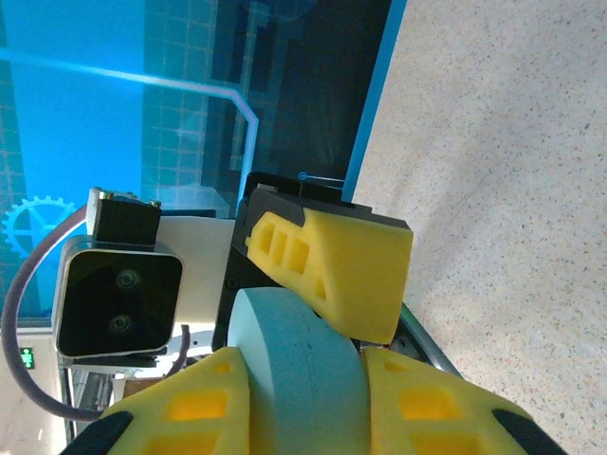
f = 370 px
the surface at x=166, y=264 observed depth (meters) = 0.145
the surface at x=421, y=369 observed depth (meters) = 0.076
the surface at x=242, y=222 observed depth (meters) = 0.151
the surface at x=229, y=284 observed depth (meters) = 0.160
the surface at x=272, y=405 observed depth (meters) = 0.067
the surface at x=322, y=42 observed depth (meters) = 0.679
